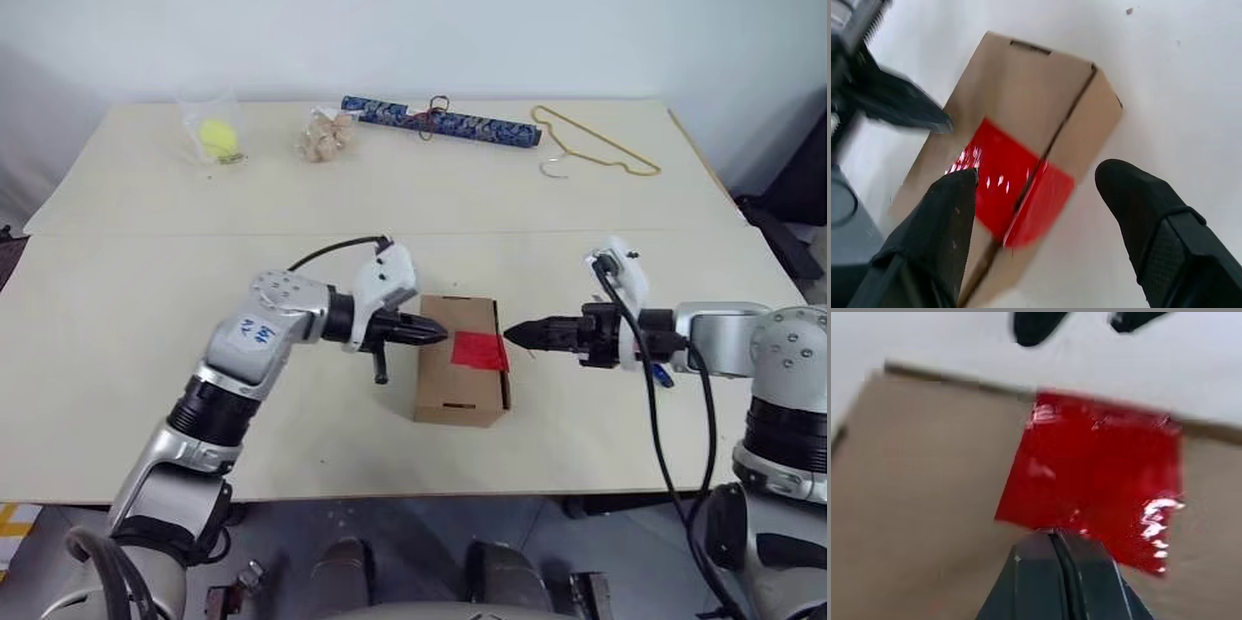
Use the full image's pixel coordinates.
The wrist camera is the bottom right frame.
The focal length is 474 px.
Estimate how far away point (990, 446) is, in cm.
12.5
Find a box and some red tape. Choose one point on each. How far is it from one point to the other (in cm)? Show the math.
Box: at (911, 552), depth ≈ 10.5 cm
Red tape: at (1095, 473), depth ≈ 12.2 cm
Gap across the image ≈ 4.8 cm
Depth gap = 12.2 - 10.5 = 1.7 cm
Straight-line distance = √(gap across the image² + depth gap²) = √(4.8² + 1.7²) = 5.1 cm
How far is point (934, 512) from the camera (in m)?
0.113
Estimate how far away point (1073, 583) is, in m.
0.069
